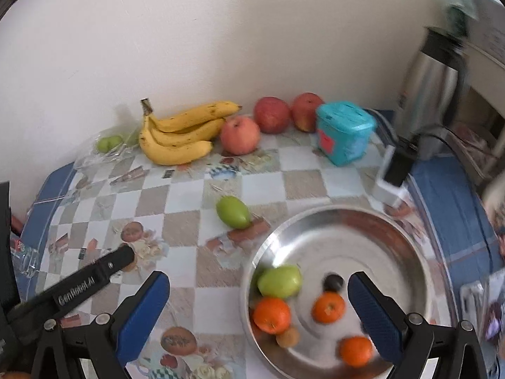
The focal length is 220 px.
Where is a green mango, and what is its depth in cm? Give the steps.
Position in the image: (282, 281)
Opposite edges: (258, 288), (301, 276)
Size in the image = sqrt((301 - 258)^2 + (288 - 276)^2) = 45 px
Real size ≈ 5.1 cm
Distance = focal length * real size / size in the image = 220 * 5.1 / 45 = 24.9 cm
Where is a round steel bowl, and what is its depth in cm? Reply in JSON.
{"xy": [342, 240], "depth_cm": 27.8}
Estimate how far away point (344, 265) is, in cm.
26.2
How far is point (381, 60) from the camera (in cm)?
34.1
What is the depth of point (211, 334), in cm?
23.4
